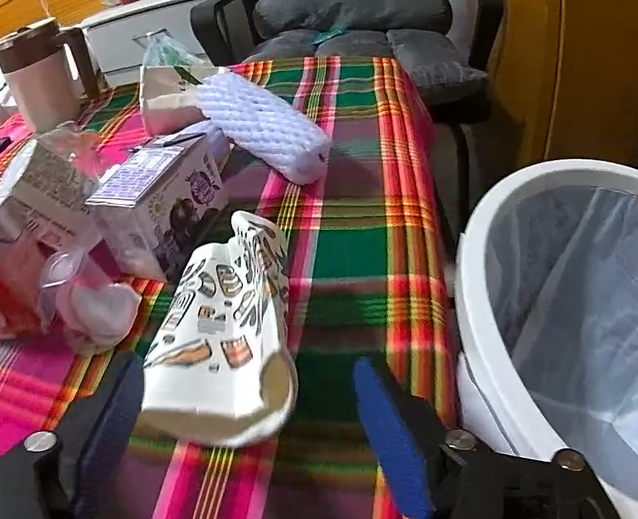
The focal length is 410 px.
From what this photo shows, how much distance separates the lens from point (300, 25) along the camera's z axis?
0.727 meters

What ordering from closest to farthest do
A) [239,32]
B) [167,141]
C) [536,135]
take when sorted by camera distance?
[167,141] < [536,135] < [239,32]

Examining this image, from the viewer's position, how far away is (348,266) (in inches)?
7.77

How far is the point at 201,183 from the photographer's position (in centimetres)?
21.5

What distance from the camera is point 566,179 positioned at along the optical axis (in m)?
0.236

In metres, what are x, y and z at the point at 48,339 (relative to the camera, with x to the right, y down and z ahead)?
(-0.138, 0.043, 0.175)

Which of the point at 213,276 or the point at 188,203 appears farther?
the point at 188,203

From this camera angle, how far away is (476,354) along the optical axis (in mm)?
152

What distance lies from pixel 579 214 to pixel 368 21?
61.9 centimetres

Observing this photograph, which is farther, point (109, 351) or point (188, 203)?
point (188, 203)

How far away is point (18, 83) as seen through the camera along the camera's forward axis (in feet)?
1.113

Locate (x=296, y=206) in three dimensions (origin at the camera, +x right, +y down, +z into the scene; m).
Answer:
(-0.013, -0.030, 0.233)

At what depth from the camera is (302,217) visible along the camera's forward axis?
226mm

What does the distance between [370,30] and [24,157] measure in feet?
2.347

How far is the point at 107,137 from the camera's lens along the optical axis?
0.354m

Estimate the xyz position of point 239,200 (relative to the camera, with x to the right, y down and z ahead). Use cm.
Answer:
(-4.8, -3.7, 24.7)

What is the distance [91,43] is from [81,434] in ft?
3.673

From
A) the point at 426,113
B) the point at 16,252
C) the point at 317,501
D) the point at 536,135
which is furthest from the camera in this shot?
the point at 536,135

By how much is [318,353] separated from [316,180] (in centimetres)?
11.8

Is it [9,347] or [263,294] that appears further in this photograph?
[9,347]

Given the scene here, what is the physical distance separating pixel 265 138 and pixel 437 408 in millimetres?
171

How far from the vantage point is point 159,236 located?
0.598 feet

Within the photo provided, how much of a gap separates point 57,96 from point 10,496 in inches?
18.66
